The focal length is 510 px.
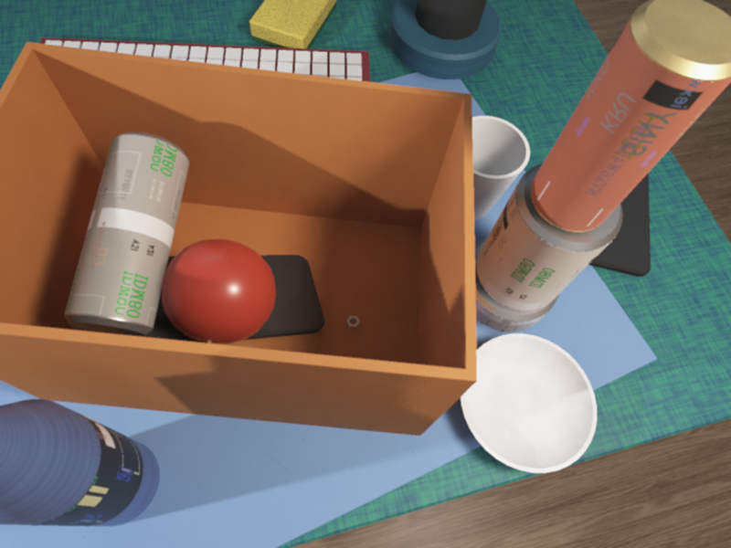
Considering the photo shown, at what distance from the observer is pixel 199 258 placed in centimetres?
33.6

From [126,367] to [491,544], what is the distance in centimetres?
84.8

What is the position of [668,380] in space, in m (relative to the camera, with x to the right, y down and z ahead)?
(0.266, 0.094, 0.452)

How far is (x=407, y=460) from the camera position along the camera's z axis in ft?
1.325

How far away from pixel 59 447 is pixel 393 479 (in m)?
0.237

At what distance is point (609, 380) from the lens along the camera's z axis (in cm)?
44.6

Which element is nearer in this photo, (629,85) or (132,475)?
(629,85)

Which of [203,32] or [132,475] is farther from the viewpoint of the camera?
[203,32]

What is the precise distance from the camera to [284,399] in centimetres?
33.5

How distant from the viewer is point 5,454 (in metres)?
0.222

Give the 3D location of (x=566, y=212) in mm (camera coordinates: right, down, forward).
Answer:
(124, -38, 318)

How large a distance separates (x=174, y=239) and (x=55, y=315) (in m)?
0.117

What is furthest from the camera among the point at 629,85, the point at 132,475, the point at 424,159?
the point at 424,159

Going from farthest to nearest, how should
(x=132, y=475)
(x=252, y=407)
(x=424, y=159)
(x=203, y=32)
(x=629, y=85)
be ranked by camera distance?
(x=203, y=32) > (x=424, y=159) > (x=252, y=407) > (x=132, y=475) > (x=629, y=85)

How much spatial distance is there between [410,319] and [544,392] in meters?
0.127

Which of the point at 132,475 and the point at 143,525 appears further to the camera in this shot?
the point at 143,525

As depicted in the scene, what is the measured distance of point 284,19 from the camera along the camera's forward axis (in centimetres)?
58.2

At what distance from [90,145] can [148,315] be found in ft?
0.596

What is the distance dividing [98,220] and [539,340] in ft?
1.141

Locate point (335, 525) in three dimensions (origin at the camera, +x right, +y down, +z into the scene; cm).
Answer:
(-2.2, 18.7, 38.1)

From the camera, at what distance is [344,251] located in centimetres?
48.0

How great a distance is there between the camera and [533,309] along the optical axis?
0.425 metres

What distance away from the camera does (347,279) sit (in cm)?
46.8
